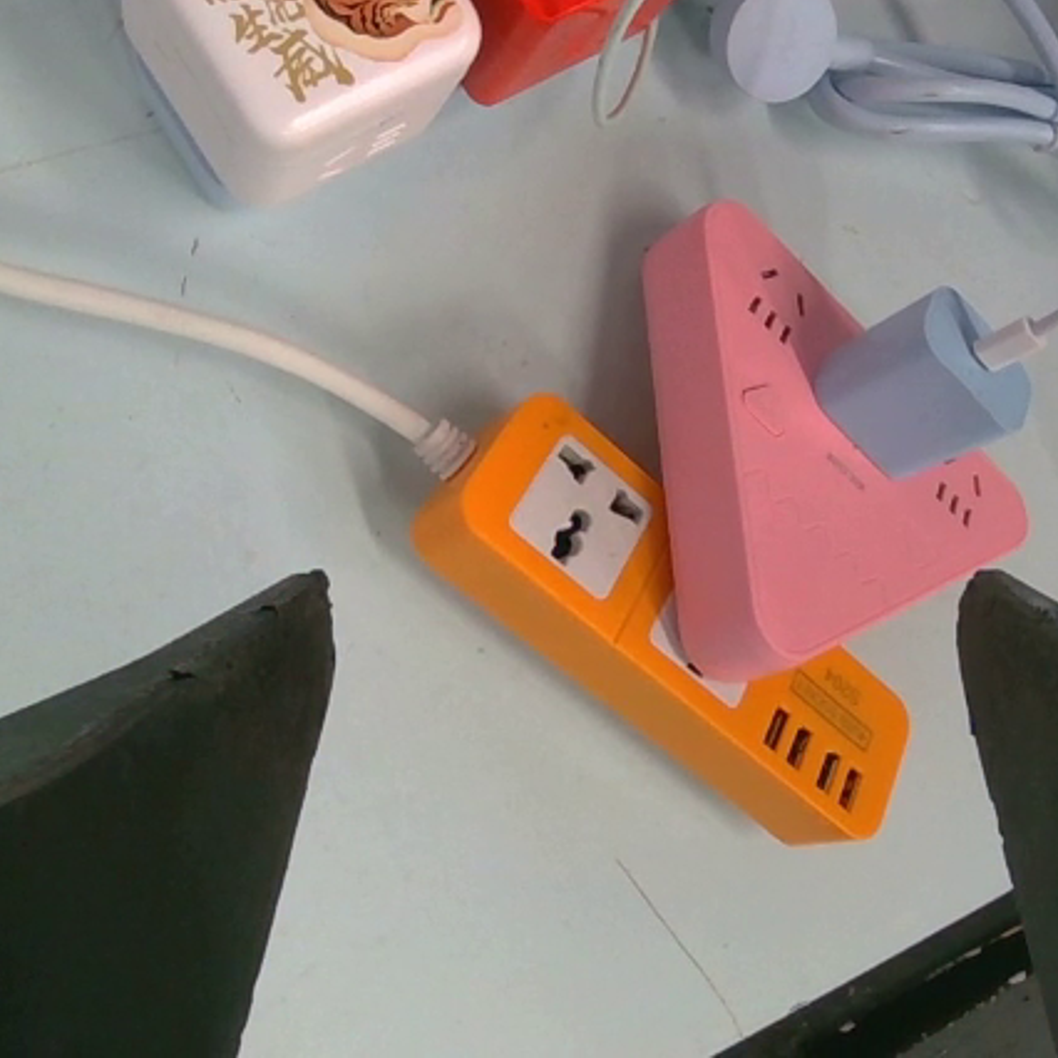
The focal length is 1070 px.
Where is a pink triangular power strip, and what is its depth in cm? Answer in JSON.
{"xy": [813, 542], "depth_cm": 29.0}
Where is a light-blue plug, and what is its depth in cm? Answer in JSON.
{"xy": [907, 388], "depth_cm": 28.9}
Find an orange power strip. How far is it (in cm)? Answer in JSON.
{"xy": [542, 535], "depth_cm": 27.8}
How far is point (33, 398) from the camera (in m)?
0.27
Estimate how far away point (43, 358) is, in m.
0.27
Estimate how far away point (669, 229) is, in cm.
33.7
